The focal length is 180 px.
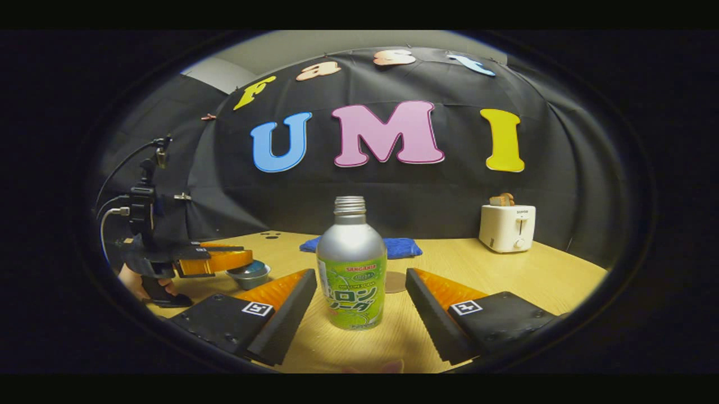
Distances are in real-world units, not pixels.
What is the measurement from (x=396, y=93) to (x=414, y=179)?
376 mm

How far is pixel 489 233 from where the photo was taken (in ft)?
1.420

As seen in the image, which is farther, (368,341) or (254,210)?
(254,210)

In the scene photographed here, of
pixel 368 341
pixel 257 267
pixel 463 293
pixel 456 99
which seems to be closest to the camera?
pixel 463 293

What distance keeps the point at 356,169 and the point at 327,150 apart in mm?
135

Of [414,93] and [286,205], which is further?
[286,205]

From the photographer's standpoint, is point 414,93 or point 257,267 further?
point 414,93

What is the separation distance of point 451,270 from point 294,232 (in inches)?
24.33

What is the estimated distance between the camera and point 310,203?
662 mm

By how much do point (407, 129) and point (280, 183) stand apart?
0.536 metres

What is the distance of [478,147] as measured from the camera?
494 millimetres

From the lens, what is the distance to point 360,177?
0.608 m

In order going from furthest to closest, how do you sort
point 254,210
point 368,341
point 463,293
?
point 254,210, point 368,341, point 463,293

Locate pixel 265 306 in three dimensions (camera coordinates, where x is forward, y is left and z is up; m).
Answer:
(0.074, 0.053, -0.063)

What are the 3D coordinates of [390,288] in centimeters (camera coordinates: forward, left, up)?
(28.5, -5.1, -16.6)

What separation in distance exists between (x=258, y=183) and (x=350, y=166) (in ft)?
1.338

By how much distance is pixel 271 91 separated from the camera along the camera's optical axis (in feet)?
1.865

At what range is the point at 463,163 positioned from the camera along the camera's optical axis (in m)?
0.521

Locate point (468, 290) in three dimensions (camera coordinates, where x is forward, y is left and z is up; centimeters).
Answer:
(9.4, -7.4, -6.5)

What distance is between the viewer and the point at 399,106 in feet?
1.744

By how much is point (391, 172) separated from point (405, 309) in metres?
0.476

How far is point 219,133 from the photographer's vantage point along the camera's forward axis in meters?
0.667

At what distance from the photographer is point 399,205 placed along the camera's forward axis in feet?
1.974
